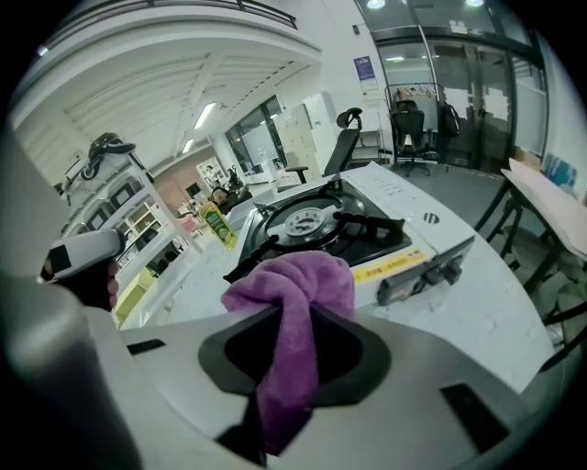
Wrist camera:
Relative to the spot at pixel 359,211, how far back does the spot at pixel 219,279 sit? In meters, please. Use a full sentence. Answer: Relative to the camera, the spot at pixel 219,279 is deeper than the spot at pixel 359,211 by 0.12m.
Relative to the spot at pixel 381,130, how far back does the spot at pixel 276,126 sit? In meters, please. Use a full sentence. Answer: Relative to the camera, the spot at pixel 276,126 is deeper than the spot at pixel 381,130 by 0.78m.
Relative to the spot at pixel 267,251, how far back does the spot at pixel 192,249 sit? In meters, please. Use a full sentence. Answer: Relative to the camera, the spot at pixel 192,249 is deeper than the spot at pixel 267,251 by 1.22m.
